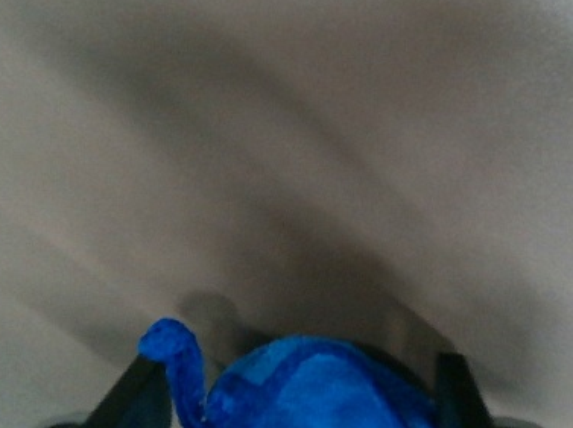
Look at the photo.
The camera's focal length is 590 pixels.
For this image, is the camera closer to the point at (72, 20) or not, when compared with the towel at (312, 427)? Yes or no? Yes
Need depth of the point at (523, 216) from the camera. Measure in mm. Around 132 mm
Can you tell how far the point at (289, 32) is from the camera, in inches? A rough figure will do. Around 5 in
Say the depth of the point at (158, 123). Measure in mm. Around 137 mm
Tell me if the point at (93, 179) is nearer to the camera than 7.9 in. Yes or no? Yes
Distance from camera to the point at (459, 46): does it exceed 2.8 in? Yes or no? Yes
